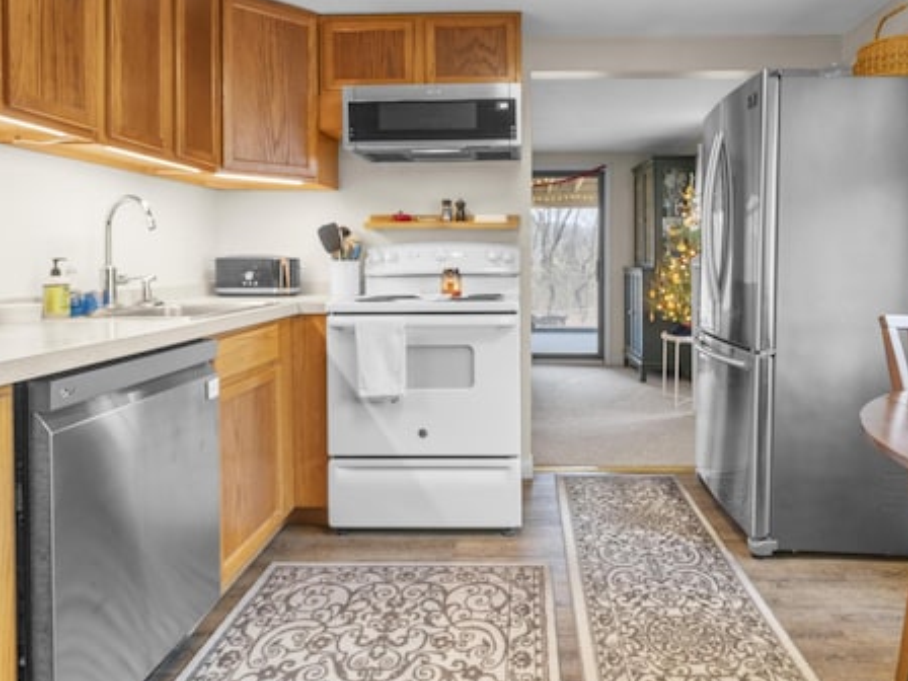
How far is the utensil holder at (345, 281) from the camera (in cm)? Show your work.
Edges: (345, 258), (345, 299)
Real span ~ 18.8 cm
Apparent span = 299 - 258 = 41 px
Focal length ~ 650 px
Depth = focal length * real span / apparent span = 650 * 18.8 / 41 = 298.0 cm
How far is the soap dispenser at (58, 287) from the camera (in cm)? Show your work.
Edges: (56, 256), (56, 318)
Real span ~ 19.5 cm
Apparent span = 318 - 256 = 62 px
Depth = focal length * real span / apparent span = 650 * 19.5 / 62 = 204.4 cm
